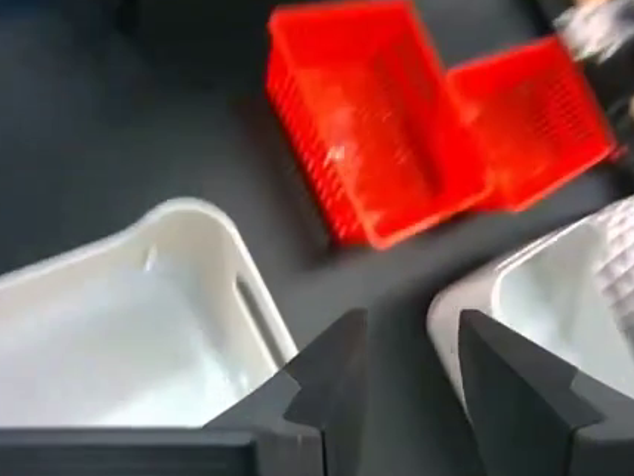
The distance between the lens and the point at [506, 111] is 421 mm.
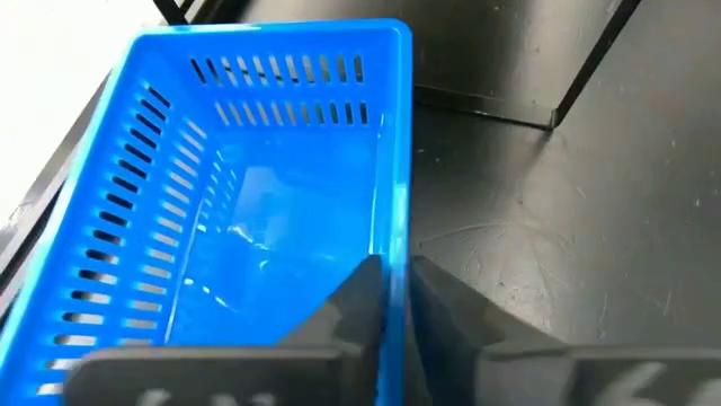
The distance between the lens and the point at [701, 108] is 172 mm.
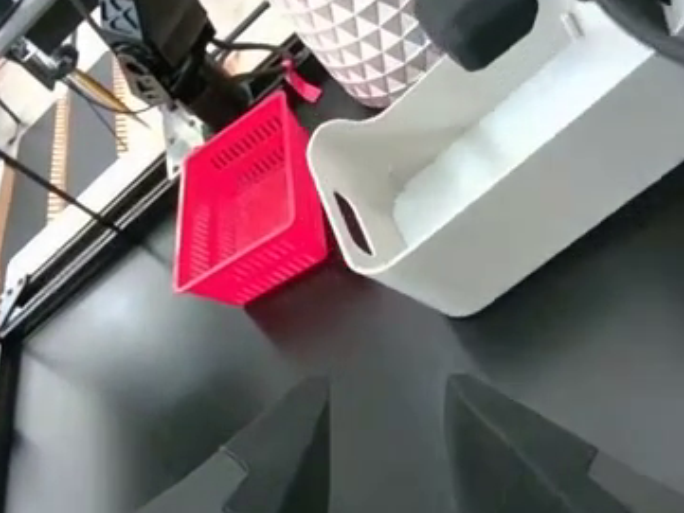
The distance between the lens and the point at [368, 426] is 356 mm.
